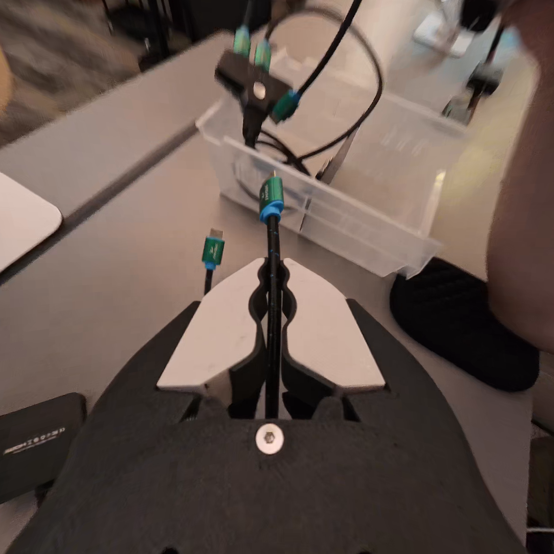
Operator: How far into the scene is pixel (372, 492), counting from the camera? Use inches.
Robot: Roughly 1.7 inches from the viewpoint.
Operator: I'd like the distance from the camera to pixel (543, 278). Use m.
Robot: Somewhere near 0.222 metres.
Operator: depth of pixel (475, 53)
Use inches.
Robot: Depth: 28.8 inches.
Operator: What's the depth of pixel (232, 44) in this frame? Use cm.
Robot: About 52.2 centimetres.
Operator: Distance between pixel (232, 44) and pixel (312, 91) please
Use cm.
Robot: I get 32.8 centimetres.
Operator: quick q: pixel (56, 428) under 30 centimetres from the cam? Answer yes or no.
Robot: yes
